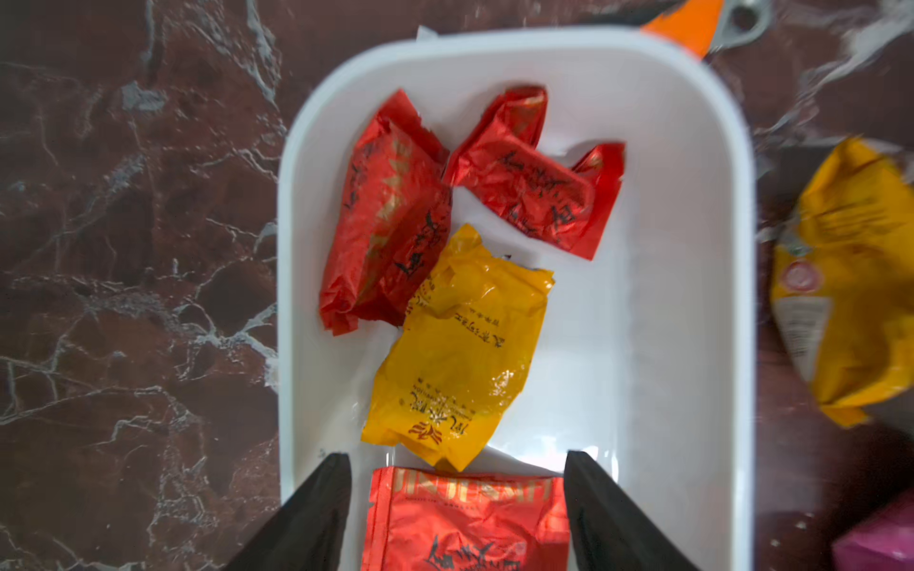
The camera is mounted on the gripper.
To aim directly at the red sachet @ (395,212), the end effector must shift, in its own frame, up.
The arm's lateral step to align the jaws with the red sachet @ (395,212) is 2.5cm to the left.
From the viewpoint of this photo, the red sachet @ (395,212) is 13.1cm away.
